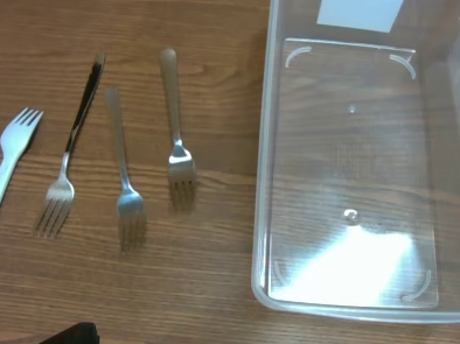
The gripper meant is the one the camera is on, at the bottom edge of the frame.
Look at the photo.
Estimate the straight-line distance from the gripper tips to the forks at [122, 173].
about 31.2 centimeters
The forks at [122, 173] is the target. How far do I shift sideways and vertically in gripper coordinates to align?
left by 15.5 centimeters, down by 5.5 centimeters
